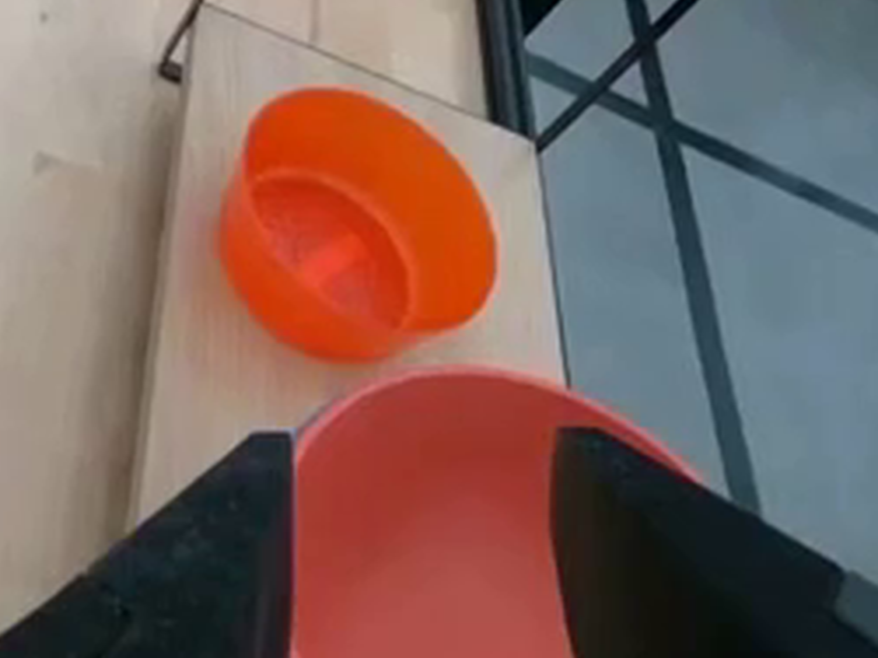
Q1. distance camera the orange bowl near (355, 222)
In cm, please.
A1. 50.0

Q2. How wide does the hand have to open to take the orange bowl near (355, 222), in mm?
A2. 116

